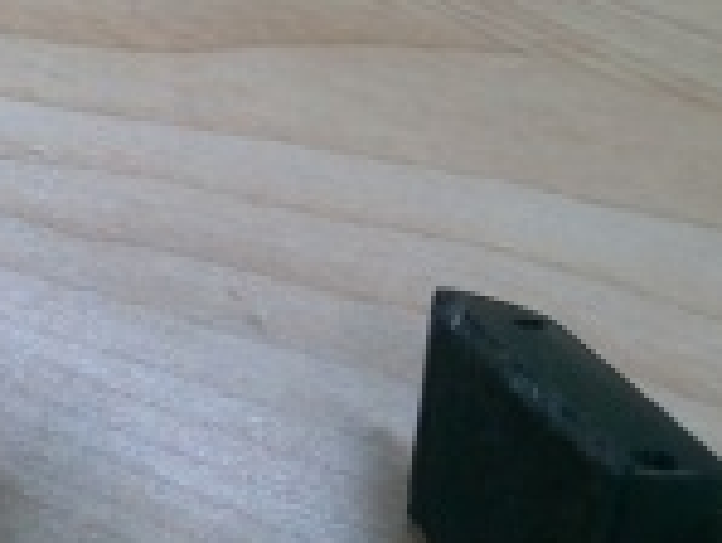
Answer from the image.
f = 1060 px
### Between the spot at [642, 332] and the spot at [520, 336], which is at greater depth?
The spot at [642, 332].

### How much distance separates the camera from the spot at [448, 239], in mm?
133 mm.

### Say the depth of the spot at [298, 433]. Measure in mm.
115 mm.

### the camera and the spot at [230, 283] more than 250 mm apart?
No.

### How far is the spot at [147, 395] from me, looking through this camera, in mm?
113 mm.

